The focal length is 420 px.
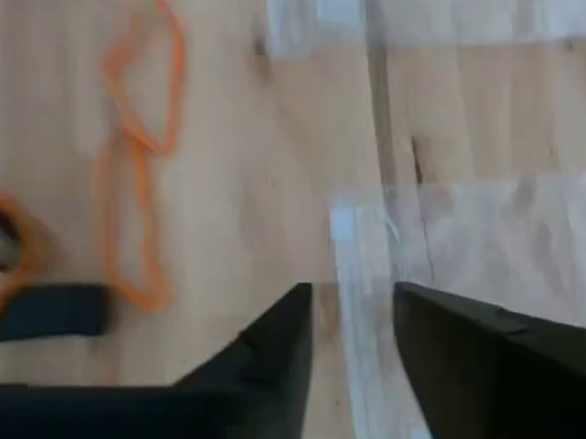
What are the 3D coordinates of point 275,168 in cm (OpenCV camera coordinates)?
(-0.8, -2.2, 18.9)

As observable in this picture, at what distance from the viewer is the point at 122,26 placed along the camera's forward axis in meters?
0.197

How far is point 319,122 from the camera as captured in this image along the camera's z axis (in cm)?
19.2

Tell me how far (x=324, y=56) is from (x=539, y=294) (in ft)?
0.482

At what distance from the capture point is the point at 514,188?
0.190 meters

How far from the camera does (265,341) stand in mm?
72

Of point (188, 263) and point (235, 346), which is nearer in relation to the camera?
point (235, 346)

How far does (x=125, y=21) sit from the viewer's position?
19.7 centimetres

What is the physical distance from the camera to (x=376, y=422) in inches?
6.87

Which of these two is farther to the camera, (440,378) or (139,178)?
(139,178)

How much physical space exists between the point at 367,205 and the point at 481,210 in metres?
0.053

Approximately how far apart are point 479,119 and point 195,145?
0.132m

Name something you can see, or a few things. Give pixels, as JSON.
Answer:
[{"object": "clear bag", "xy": [504, 237]}, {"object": "black band", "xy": [39, 312]}]

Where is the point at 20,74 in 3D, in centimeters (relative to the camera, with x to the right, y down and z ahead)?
(-12.1, -6.5, 19.3)

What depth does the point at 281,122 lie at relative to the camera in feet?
0.630

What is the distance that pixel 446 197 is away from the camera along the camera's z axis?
189 mm

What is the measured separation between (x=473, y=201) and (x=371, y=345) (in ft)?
0.262
